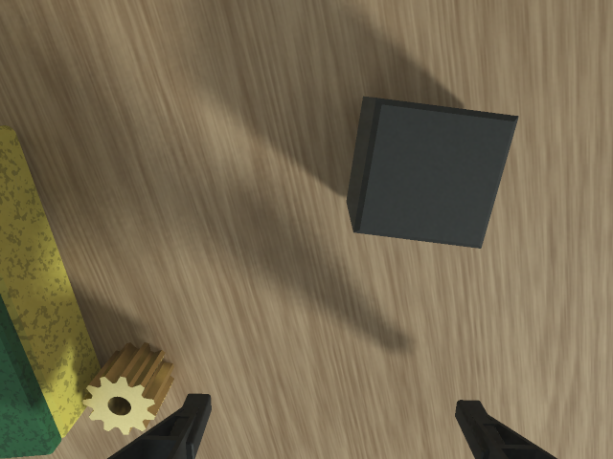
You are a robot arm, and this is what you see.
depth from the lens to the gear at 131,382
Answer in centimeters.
That's 15.0 cm.
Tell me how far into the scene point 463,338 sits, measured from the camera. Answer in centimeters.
Estimated at 16.1 cm.
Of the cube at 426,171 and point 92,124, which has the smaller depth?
Closer: the cube at 426,171
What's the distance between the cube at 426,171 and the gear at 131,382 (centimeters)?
roughly 12.8 cm
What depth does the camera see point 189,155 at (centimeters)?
Around 14.1 cm.
